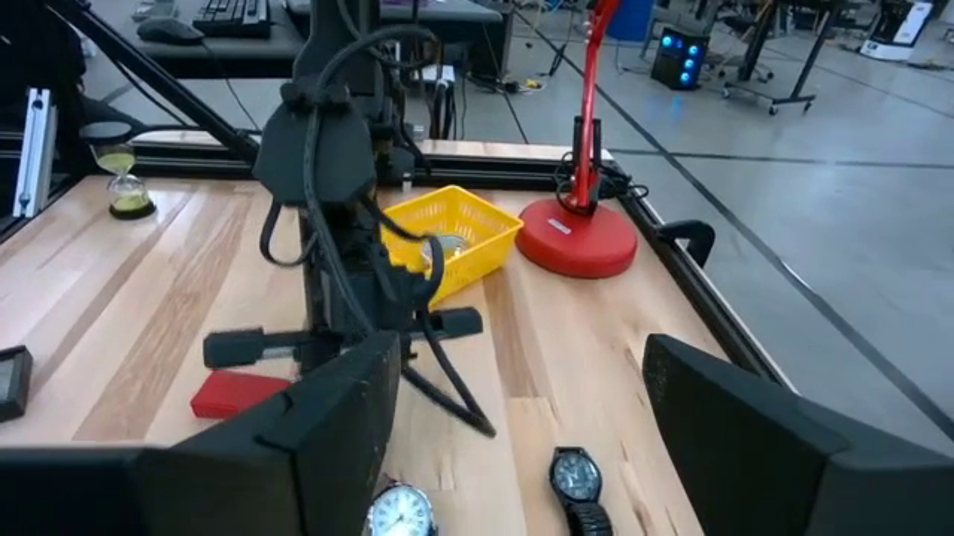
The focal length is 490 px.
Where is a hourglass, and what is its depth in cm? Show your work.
Position in the image: (108, 136)
Edges: (103, 122), (132, 219)
Size in the image = √((132 - 103)² + (219 - 122)²) = 101 px
Physical size ≈ 10.9 cm
Depth = focal length · physical size / size in the image = 490 · 10.9 / 101 = 52.9 cm
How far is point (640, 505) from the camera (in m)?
0.336
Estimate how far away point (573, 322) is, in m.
0.486
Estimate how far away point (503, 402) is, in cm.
39.7
